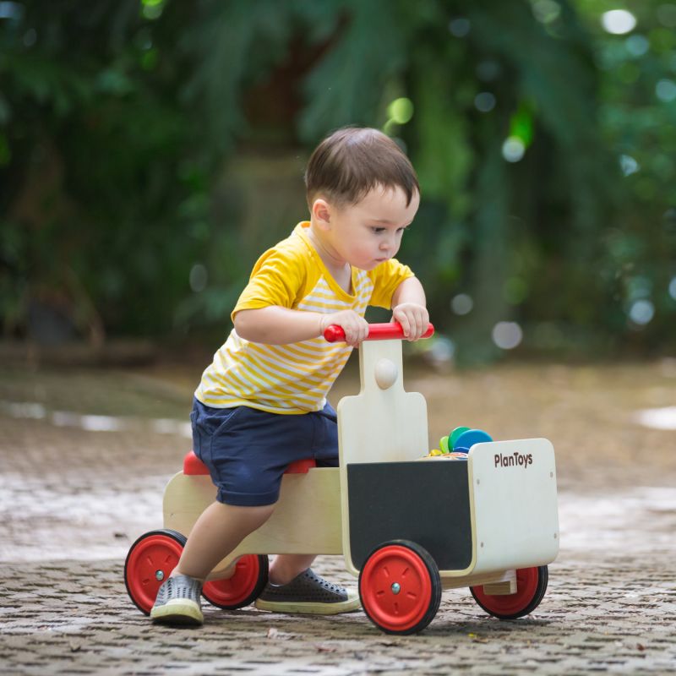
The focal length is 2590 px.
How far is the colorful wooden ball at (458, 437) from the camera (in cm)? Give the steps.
Opposite edges: (461, 426), (452, 451)
Actual size ≈ 5.7 cm
Size in pixels = √((461 - 452)² + (451 - 426)²) = 27 px
Depth = focal length · actual size / size in pixels = 2590 · 5.7 / 27 = 546.8 cm
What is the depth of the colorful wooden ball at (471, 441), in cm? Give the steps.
Opposite edges: (452, 451), (488, 433)
Actual size ≈ 8.6 cm
Size in pixels = √((488 - 452)² + (451 - 433)²) = 40 px
Depth = focal length · actual size / size in pixels = 2590 · 8.6 / 40 = 556.9 cm
